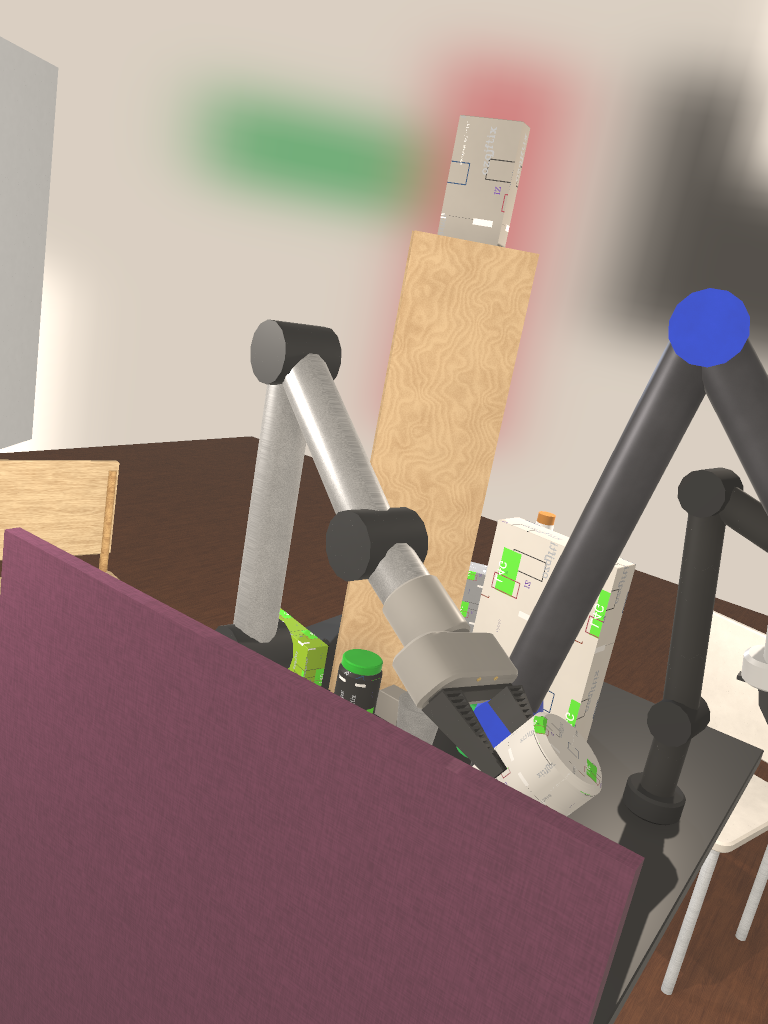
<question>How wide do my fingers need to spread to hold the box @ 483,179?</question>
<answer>The breadth of the box @ 483,179 is about 0.10 m.</answer>
